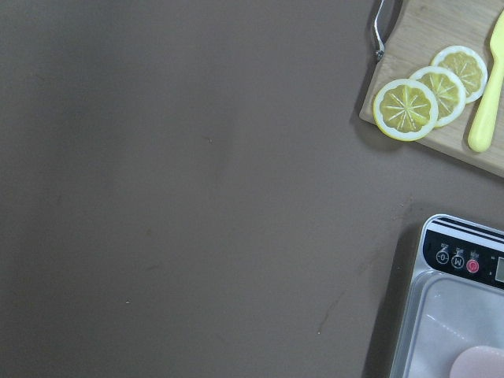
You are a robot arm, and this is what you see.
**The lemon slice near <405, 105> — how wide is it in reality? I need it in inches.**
2.3 in wide.

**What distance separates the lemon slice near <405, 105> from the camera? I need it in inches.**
I'd estimate 13.1 in.

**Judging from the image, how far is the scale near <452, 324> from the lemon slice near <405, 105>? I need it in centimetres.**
I get 19.2 cm.

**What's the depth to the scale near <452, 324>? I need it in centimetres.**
About 30.0 cm from the camera.

